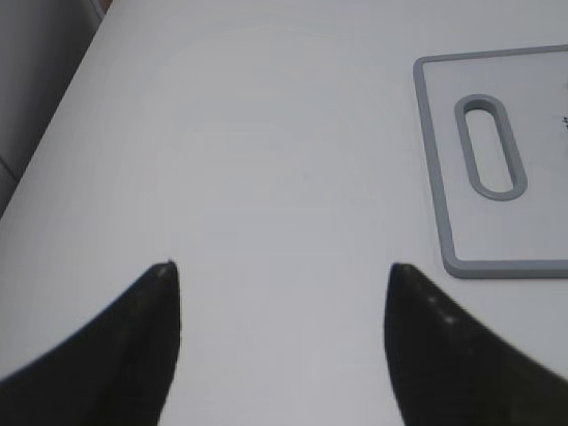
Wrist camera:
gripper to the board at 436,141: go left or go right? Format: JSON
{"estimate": "right"}
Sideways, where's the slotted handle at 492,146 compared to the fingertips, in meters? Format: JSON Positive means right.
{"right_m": 0.174}
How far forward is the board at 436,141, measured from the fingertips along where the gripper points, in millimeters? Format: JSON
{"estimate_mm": 304}
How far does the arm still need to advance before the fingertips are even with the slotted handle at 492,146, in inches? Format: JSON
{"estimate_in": 11.5}
